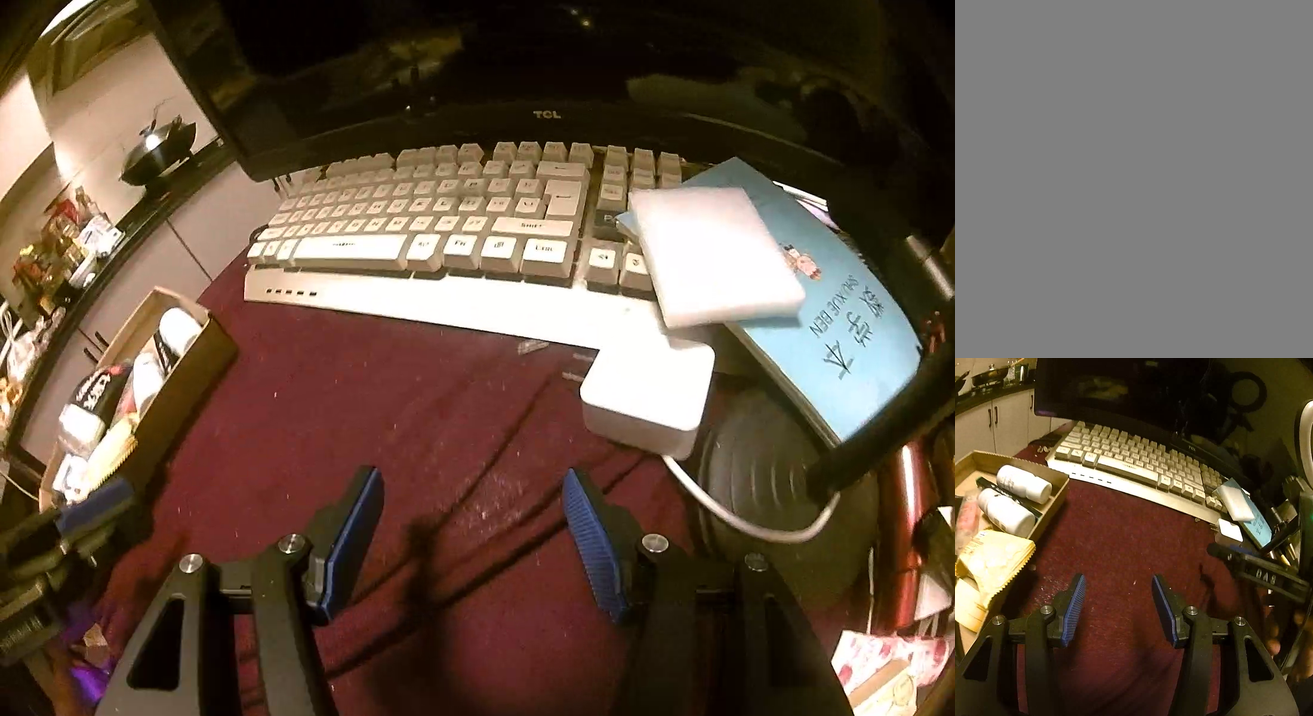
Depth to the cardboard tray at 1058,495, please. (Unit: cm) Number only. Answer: 17.0
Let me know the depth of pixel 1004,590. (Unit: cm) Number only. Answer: 10.9
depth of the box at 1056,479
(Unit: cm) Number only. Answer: 19.2
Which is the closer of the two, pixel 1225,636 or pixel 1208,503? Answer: pixel 1225,636
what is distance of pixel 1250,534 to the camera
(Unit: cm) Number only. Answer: 28.3
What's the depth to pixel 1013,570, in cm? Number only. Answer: 10.2
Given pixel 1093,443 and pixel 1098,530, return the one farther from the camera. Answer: pixel 1093,443
